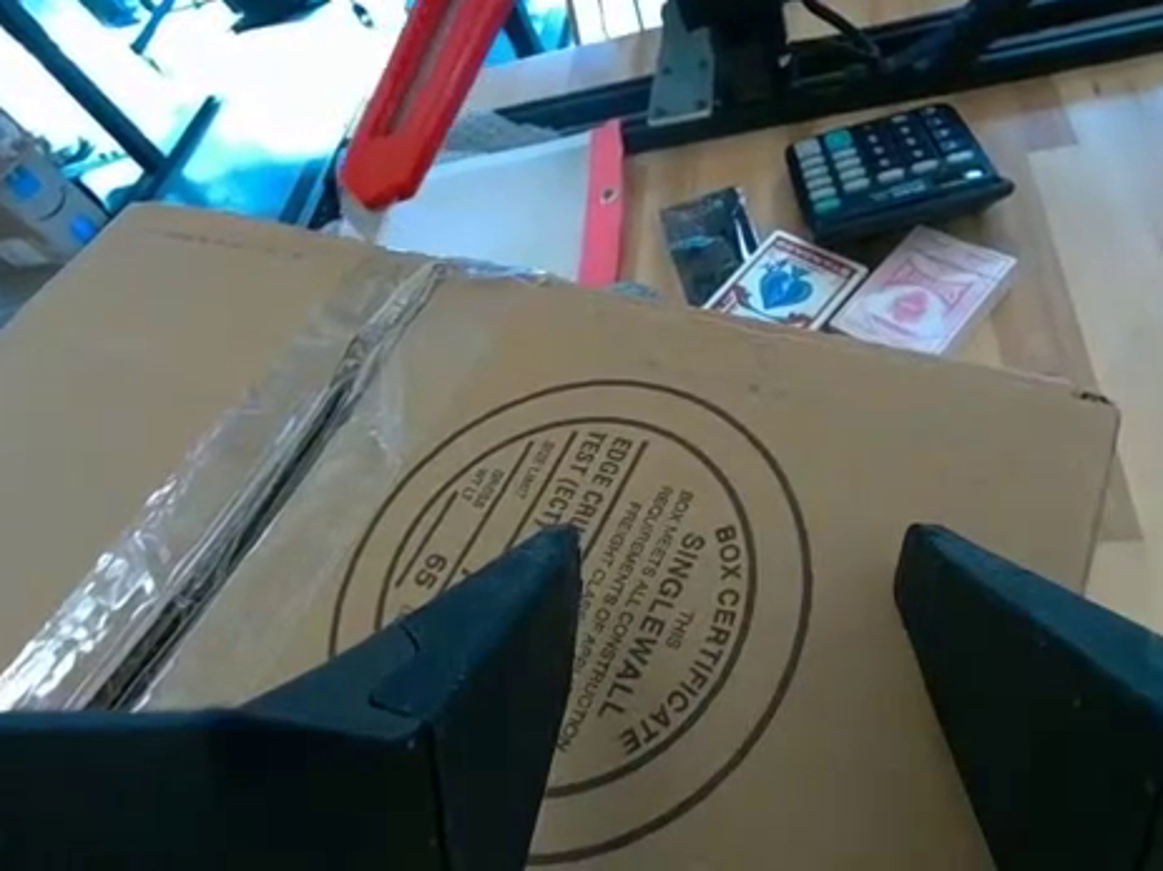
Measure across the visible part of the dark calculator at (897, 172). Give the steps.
True span ≈ 11.7 cm
Endpoints: (796, 199), (981, 150)
Apparent span = √((981 - 796)² + (199 - 150)²) = 191 px
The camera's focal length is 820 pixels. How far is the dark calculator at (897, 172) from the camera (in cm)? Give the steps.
Distance from the camera = focal length · true span / apparent span = 820 · 11.7 / 191 = 50.2 cm
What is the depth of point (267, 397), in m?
0.17
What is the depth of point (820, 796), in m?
0.10
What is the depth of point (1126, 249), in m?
0.47
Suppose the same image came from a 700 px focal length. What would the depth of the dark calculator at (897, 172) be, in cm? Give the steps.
Distance from the camera = focal length · true span / apparent span = 700 · 11.7 / 191 = 42.9 cm
